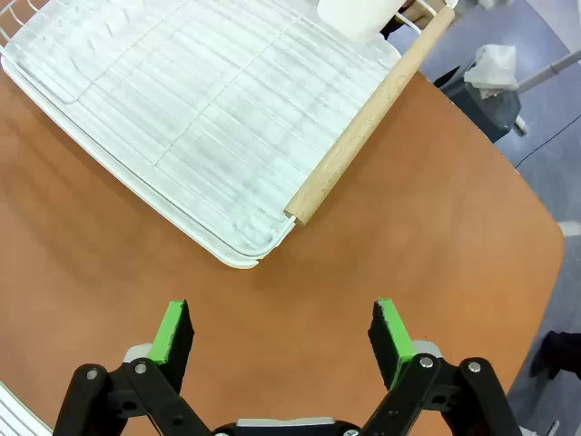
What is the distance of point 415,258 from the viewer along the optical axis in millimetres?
332

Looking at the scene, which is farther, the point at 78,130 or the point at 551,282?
the point at 551,282

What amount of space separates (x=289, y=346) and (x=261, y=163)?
17.6cm

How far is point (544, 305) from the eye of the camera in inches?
14.29

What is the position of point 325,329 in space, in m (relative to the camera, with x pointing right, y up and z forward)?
(0.033, -0.102, 0.309)

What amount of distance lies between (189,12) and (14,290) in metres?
0.366

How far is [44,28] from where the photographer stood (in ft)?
0.930

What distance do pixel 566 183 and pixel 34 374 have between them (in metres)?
2.103

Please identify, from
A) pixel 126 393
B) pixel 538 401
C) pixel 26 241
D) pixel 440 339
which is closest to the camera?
pixel 126 393

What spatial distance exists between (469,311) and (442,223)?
110mm

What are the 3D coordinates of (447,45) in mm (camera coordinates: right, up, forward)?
(724, 828, 1260)

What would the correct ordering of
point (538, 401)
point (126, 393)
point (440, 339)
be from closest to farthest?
point (126, 393) < point (440, 339) < point (538, 401)

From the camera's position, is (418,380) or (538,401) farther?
(538,401)

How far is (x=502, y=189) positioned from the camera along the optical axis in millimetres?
365

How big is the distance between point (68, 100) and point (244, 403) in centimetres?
36.3

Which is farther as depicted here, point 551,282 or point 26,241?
point 551,282

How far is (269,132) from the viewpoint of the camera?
316 millimetres

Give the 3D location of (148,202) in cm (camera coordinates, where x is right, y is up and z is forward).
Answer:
(-12.6, 1.9, 27.2)

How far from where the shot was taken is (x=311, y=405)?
0.297 m

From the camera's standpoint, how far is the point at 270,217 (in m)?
0.302

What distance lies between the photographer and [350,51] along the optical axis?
1.137ft

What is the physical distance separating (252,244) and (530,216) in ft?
1.224

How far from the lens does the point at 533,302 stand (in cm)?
35.9
